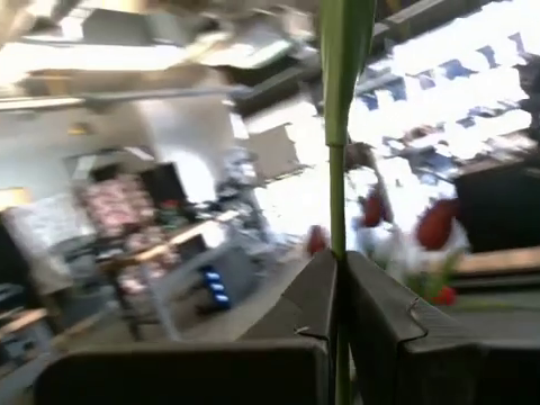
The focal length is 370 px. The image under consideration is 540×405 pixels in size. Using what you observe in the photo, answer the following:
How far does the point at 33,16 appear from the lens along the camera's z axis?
2663mm

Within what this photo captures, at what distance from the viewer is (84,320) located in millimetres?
3657

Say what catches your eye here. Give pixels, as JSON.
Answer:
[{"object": "thin green tulip stem", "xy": [335, 235]}]

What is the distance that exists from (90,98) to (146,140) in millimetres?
714

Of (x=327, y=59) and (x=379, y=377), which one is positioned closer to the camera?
(x=379, y=377)

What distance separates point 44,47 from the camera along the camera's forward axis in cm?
295.8

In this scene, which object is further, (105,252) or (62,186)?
(62,186)

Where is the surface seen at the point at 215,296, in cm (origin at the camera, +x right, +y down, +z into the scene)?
(-49.6, 87.3, 344.3)

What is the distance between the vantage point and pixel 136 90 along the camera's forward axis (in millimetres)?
4160

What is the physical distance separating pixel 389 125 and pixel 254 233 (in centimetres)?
201.7

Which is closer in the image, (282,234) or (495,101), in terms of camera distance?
(495,101)

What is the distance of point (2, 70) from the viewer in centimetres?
313.6

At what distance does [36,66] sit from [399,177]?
3583 mm

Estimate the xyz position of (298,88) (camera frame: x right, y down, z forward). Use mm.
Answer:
(366, -1415, 4516)

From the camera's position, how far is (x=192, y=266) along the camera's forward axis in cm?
342.2

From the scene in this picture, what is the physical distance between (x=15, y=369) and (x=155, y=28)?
2.851 m

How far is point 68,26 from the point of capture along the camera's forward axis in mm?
2888

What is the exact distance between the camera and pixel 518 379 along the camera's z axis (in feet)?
0.108
